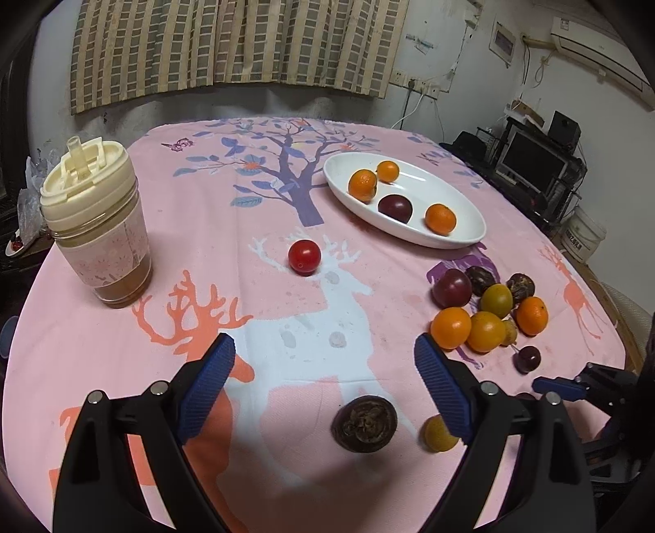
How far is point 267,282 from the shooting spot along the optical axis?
0.692 ft

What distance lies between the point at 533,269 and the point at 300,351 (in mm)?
399

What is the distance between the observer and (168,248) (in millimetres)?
213

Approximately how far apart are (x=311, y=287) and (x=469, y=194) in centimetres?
45.0

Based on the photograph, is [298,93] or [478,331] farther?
[298,93]

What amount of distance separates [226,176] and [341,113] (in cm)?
98.0

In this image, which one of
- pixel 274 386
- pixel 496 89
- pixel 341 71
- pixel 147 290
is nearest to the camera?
pixel 274 386

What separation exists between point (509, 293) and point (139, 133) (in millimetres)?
1323

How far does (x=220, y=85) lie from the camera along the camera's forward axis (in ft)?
2.58

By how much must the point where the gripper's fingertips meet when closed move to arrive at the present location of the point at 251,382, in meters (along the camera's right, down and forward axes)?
(-0.047, 0.038, 0.016)

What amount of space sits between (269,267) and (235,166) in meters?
0.23

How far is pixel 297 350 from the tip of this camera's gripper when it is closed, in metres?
0.05

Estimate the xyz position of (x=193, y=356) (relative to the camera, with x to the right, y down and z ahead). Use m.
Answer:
(-0.089, 0.059, 0.148)

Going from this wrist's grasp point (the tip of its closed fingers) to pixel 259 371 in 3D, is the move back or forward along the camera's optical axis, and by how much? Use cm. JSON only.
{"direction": "forward", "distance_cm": 2.3}

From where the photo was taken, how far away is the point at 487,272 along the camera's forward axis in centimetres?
25.5

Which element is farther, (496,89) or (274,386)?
(496,89)

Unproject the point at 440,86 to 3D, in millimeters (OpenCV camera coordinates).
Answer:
(662, -1037, 1033)

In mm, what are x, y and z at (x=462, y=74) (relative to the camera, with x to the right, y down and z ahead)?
(819, -1151, 979)

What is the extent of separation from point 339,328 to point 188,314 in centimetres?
11.8

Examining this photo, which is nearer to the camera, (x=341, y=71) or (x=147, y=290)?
(x=147, y=290)

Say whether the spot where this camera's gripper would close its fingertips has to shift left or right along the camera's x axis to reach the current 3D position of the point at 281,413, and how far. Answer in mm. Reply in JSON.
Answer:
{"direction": "left", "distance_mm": 26}

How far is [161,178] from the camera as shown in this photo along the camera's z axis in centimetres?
30.1

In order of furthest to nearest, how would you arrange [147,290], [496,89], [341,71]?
[496,89] > [341,71] > [147,290]

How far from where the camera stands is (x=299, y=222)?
0.28 m

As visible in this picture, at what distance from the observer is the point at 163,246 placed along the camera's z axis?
0.21 metres

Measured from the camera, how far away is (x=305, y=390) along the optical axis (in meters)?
0.15

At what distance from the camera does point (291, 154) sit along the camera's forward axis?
1.389 feet
